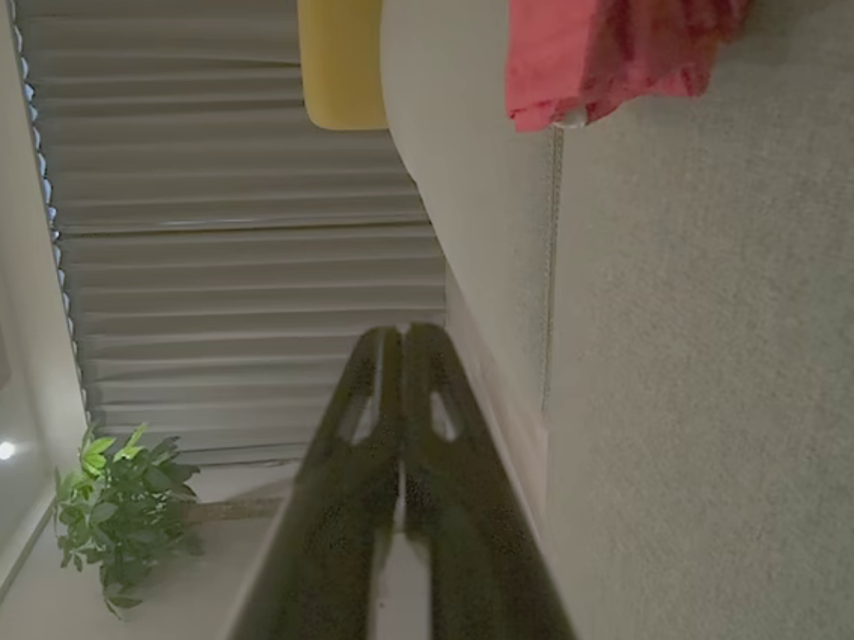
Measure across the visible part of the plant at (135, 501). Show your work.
Real span ≈ 70.4 cm
Edges: (62, 562), (181, 464)
Apparent span = √((181 - 62)² + (562 - 464)²) = 154 px
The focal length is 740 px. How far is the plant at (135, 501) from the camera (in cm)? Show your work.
Depth = focal length × real span / apparent span = 740 × 70.4 / 154 = 338.3 cm
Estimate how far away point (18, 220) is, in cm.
378.0
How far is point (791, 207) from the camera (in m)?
0.185
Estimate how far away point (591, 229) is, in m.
0.342
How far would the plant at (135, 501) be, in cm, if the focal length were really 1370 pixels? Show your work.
Depth = focal length × real span / apparent span = 1370 × 70.4 / 154 = 626.3 cm
